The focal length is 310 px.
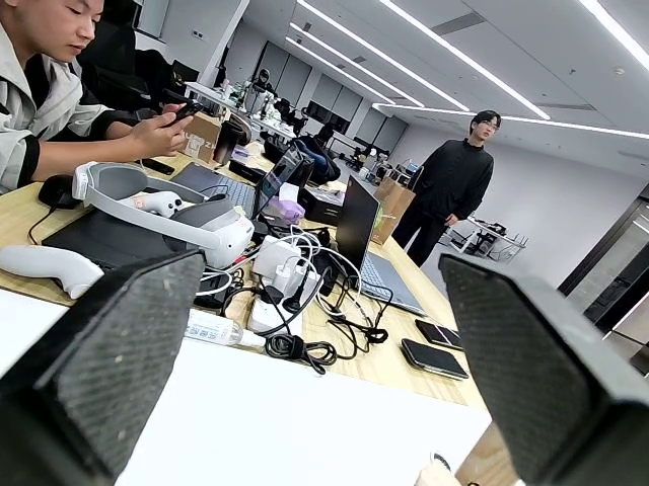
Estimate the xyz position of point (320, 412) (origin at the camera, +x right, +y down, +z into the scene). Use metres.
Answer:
(-0.002, 0.219, 0.416)

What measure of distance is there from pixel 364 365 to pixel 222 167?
1014 mm

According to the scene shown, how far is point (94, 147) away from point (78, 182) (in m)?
0.21

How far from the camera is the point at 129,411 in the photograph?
61mm

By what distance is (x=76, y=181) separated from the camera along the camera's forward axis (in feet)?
1.54

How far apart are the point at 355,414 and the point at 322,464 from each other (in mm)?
99

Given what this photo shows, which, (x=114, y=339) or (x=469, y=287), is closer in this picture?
(x=114, y=339)

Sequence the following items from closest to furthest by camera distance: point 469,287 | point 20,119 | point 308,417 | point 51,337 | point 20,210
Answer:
point 51,337
point 469,287
point 308,417
point 20,210
point 20,119

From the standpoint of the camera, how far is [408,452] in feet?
1.41

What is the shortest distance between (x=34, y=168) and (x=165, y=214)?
0.23m

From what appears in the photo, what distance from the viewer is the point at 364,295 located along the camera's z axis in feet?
2.72

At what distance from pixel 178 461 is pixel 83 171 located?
0.44 meters

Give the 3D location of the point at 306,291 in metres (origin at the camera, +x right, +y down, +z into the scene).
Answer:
(-0.029, 0.075, 0.568)

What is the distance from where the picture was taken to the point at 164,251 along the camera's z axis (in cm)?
52.6

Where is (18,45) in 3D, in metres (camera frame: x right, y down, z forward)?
(-0.597, -0.405, 0.580)

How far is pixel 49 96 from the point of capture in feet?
2.33

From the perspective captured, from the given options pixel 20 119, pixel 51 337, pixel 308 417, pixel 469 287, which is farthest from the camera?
pixel 20 119

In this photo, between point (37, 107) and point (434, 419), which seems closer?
point (434, 419)

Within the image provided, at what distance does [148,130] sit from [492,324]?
814mm

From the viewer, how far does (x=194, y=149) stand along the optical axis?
115.2 centimetres

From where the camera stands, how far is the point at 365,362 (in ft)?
1.88

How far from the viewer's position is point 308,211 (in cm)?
120.0

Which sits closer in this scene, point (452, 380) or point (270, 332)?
point (270, 332)
